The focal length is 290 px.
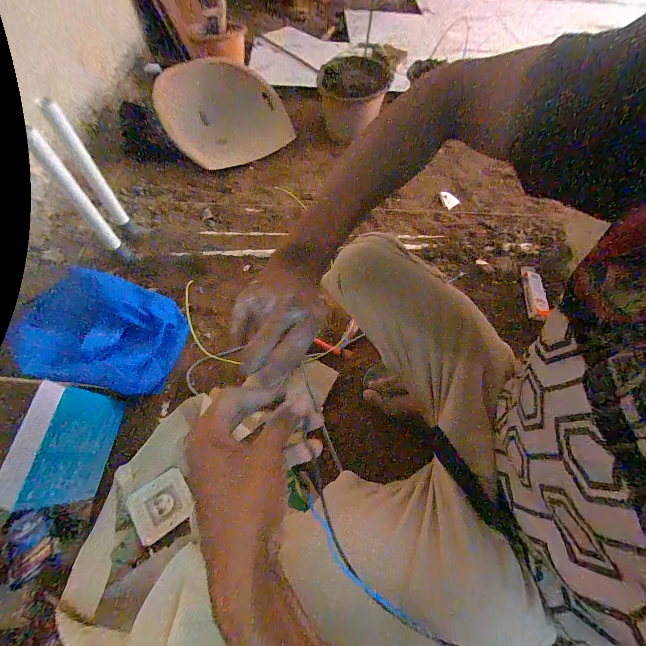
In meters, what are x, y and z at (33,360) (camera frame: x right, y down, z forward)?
(-0.521, 0.067, 0.517)

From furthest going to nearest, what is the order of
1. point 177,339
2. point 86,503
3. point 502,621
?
point 177,339
point 86,503
point 502,621

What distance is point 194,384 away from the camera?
0.637 meters

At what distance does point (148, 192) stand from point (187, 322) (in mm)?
502

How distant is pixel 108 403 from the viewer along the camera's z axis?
55.6cm

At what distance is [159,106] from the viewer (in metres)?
0.889

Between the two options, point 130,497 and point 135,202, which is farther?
point 135,202

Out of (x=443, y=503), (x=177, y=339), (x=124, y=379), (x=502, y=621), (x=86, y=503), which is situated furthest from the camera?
(x=177, y=339)

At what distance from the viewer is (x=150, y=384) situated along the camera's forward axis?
617mm

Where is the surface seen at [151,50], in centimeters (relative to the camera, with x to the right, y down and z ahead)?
(-46.9, -74.6, 78.7)

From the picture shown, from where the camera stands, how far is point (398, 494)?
35.5 centimetres

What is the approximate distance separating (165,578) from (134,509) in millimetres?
138

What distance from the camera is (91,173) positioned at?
0.641 meters

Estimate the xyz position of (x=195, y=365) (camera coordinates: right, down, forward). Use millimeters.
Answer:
(-288, 97, 651)

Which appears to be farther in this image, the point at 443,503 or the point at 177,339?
the point at 177,339

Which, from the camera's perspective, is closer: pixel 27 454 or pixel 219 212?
pixel 27 454

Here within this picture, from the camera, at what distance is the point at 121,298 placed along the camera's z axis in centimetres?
63.6

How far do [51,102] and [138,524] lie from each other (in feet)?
2.498

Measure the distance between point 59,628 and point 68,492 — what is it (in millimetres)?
171

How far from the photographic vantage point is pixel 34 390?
50.8 cm

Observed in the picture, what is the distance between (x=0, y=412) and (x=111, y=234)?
0.420 metres

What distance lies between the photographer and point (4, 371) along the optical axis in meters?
0.488

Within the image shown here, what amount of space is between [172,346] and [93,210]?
0.346m
